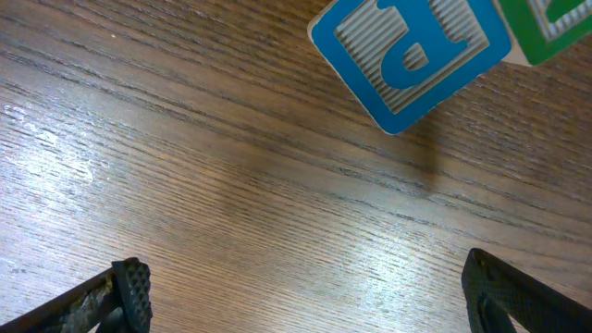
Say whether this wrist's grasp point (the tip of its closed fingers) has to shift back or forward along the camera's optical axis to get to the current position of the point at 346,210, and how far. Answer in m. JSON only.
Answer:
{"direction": "forward", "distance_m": 0.018}

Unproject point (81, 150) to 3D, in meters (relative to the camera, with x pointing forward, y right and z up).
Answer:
(0.106, -0.076, 0.006)

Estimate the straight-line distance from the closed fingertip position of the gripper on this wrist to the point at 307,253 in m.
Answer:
0.028

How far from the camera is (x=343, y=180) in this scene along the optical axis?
0.107 m

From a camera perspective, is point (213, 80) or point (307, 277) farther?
point (307, 277)

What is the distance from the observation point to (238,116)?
0.098 metres

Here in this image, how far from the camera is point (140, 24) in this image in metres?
0.087

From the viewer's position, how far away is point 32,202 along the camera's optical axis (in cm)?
11.6

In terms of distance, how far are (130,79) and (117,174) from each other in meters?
0.037

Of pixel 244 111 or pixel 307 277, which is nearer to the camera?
pixel 244 111

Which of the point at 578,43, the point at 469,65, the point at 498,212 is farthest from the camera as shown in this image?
the point at 498,212

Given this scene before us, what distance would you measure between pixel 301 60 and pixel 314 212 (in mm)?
55

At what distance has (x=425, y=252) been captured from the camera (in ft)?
0.396

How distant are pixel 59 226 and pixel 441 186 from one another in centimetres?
15.0

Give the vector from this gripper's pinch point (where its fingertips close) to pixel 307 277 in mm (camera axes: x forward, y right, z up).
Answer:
(33, 5, -13)

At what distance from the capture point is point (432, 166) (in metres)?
0.103

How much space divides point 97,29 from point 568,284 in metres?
0.199

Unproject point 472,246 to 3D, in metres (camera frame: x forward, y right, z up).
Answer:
(0.118, 0.069, -0.031)

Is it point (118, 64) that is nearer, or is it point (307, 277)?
point (118, 64)

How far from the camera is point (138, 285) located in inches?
3.27

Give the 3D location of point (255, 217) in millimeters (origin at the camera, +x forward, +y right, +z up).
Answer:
(116, -16, -19)

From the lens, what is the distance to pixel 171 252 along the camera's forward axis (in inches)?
4.93

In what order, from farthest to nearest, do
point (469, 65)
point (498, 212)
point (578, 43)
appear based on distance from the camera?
point (498, 212) > point (578, 43) > point (469, 65)

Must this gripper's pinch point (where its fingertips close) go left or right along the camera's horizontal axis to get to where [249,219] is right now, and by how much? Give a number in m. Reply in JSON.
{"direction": "left", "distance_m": 0.017}

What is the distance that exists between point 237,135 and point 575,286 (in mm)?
153

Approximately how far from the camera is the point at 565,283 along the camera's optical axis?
12.5 centimetres

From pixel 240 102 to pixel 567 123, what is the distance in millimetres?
104
